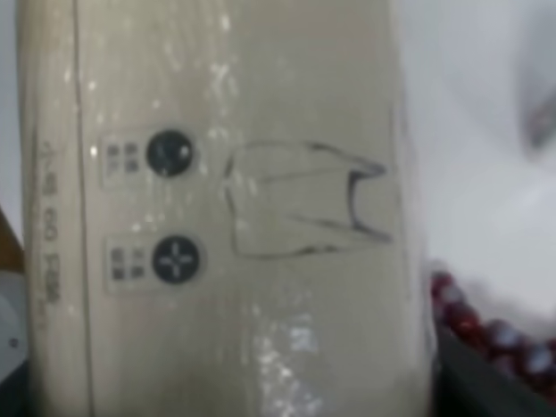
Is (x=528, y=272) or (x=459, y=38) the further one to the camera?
(x=459, y=38)

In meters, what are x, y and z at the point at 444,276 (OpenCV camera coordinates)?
(0.113, 0.046, 0.368)

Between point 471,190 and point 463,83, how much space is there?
0.272ft

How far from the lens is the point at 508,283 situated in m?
0.37

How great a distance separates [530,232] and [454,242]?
52mm

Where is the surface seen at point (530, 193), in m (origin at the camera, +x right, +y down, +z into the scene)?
(0.178, -0.010, 0.387)

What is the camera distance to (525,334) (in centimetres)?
36.5

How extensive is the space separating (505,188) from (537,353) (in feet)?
0.41

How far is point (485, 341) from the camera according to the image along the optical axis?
32.5 centimetres

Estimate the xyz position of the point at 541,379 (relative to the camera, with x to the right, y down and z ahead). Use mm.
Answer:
(150, 97, 311)

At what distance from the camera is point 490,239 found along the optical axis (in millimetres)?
383

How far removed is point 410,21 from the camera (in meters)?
0.43

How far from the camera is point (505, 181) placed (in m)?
0.39

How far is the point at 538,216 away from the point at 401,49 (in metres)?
0.16

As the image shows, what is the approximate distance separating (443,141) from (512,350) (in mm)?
158

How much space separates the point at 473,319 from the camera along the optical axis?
330 millimetres

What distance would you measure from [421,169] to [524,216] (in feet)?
0.25

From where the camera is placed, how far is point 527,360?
1.031ft

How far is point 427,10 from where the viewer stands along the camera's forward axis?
1.407ft
